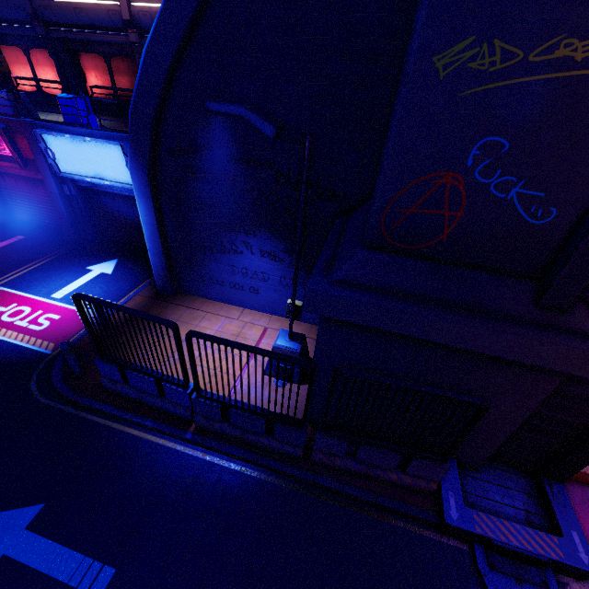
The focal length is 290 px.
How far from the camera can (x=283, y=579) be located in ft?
16.1

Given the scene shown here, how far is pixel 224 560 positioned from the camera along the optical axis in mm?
5047

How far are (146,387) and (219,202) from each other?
5.13m

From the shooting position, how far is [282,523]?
18.2 ft

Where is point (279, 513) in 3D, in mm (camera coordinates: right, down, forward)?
(-292, 4207, 5668)

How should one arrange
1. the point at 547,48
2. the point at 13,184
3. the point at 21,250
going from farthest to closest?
the point at 13,184, the point at 21,250, the point at 547,48

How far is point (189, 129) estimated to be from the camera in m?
7.38

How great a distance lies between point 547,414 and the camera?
216 inches

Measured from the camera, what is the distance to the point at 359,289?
459 centimetres

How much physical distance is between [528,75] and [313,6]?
4408mm

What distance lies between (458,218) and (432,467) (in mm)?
4560

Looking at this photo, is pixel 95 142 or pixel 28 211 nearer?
pixel 95 142

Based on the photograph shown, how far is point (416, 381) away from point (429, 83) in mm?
4557

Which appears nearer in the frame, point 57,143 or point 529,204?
point 529,204

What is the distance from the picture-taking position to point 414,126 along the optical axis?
12.0 ft

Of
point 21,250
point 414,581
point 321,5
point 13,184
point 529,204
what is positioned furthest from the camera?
point 13,184

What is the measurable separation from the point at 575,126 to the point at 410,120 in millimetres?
1744

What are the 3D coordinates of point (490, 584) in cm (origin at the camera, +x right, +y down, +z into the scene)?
(332, 492, 499)

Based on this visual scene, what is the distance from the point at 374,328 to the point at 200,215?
6372mm

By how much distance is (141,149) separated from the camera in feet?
25.2

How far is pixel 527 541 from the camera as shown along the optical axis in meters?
5.25

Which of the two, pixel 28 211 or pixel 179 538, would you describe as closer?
pixel 179 538

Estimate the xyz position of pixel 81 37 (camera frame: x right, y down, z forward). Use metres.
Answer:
(-9.76, -11.78, 13.49)
